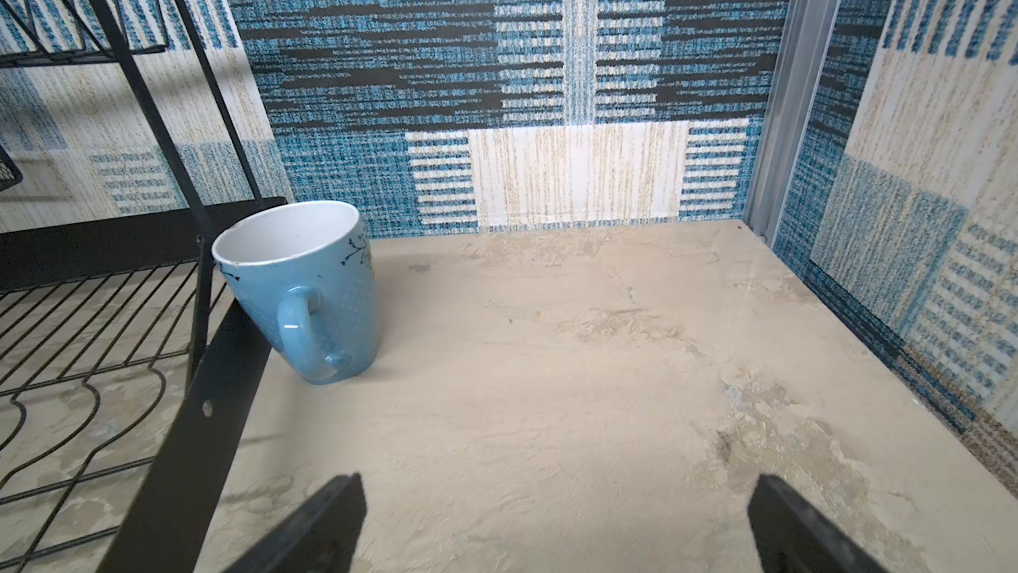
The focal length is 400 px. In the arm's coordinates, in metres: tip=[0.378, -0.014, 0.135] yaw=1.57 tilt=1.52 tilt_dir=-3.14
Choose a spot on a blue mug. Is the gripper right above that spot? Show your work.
Blue mug: at (299, 293)
Going straight down, the gripper lands: below the picture
Gap right in the picture ≈ -0.150 m
Gap up in the picture ≈ 0.139 m
Picture right, in the arm's axes = (cos(yaw), sin(yaw)) = (cos(1.57), sin(1.57)) = (0.001, 1.000)
Picture up, in the arm's axes = (-sin(yaw), cos(yaw)) = (-1.000, 0.001)
Move = gap right × picture right + gap up × picture up = -0.150 × (0.001, 1.000) + 0.139 × (-1.000, 0.001) = (-0.139, -0.150) m
Goal = tip + move = (0.378, -0.014) + (-0.139, -0.150) = (0.239, -0.164) m
Distance to move = √((-0.139)² + (-0.150)²) = 0.205 m
Lined up (within 0.02 m)? 0.205 ≥ 0.02, so no
